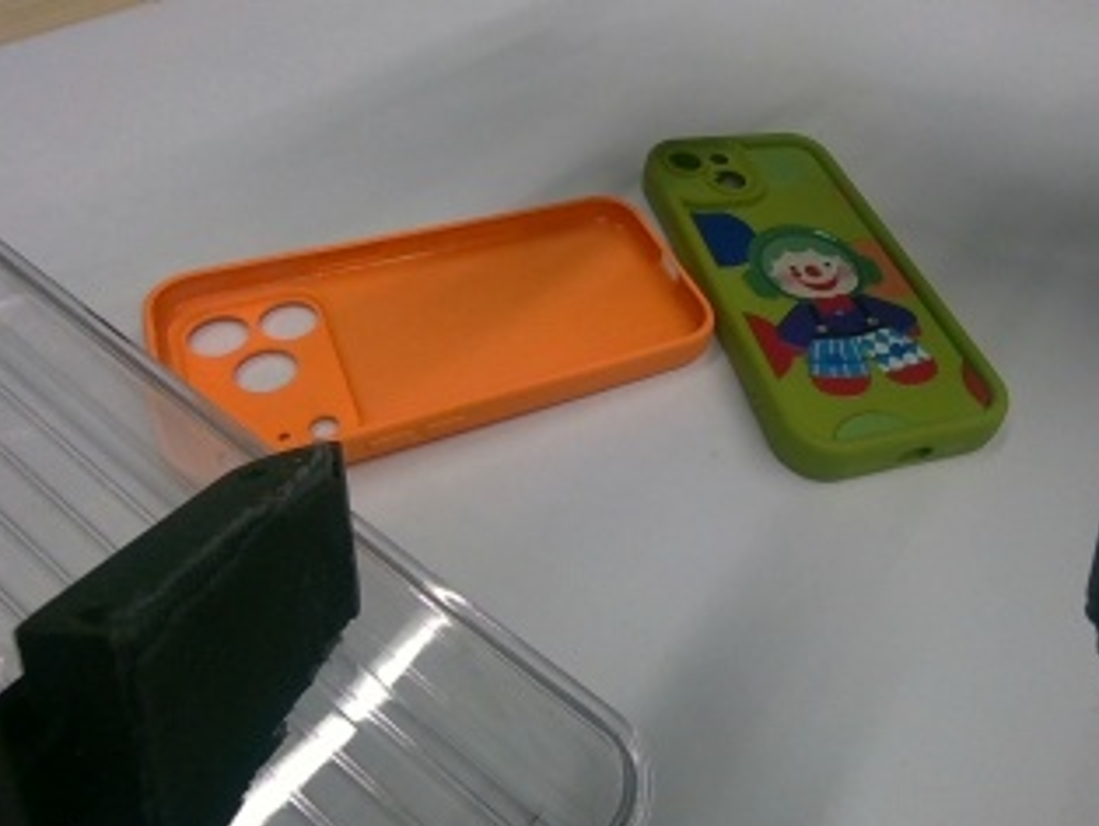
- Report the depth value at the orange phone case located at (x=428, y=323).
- The orange phone case located at (x=428, y=323) lies at roughly 23.3 centimetres from the camera.
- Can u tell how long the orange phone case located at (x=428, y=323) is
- Measured end to end, the orange phone case located at (x=428, y=323) is approximately 15.2 centimetres.
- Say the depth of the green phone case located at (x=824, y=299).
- Measured from the camera, the green phone case located at (x=824, y=299) is 24.7 centimetres away.
